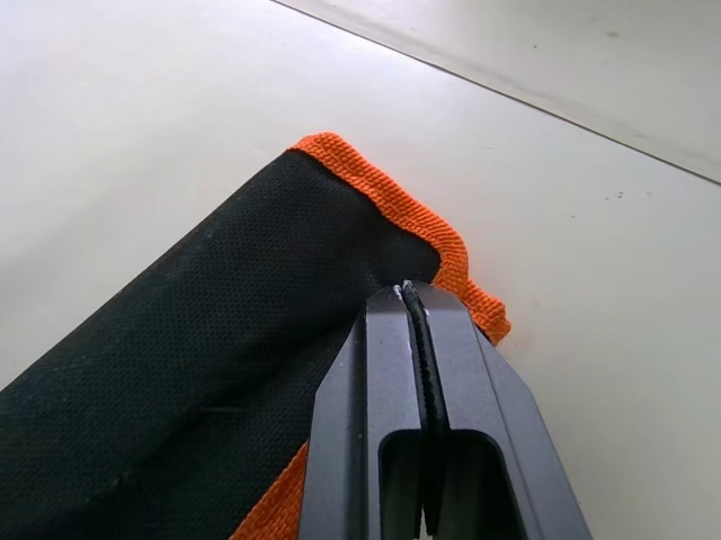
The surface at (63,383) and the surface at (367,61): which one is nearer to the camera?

It's the surface at (63,383).

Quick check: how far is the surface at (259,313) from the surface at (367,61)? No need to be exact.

Roughly 123mm.

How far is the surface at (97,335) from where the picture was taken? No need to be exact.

The depth is 87mm.

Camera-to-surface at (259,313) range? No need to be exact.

Approximately 93mm.

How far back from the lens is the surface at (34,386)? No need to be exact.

Estimated at 84mm.

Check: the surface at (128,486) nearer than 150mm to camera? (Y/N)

Y.

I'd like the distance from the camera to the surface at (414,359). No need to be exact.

64mm, roughly.

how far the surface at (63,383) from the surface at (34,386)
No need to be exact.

7mm

